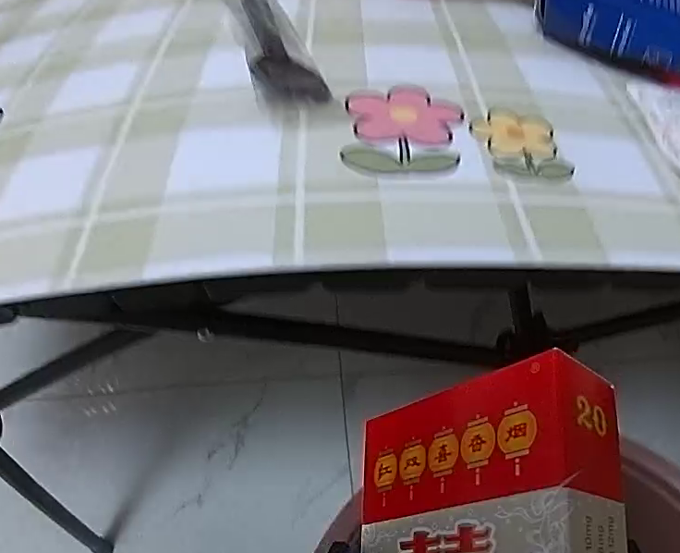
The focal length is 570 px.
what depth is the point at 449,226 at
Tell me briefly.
Roughly 6.3 in.
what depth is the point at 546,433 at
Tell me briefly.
Roughly 3.6 in.
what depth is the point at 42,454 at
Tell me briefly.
Roughly 24.6 in.
